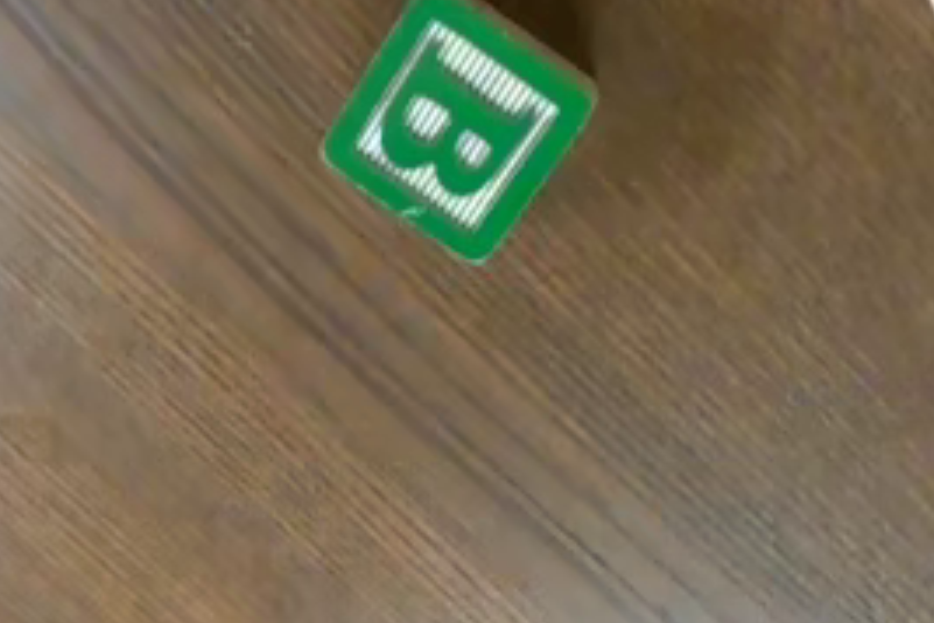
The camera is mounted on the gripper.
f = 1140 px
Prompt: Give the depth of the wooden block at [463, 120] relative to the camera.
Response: about 0.164m

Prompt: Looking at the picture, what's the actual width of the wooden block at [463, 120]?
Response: about 0.030m

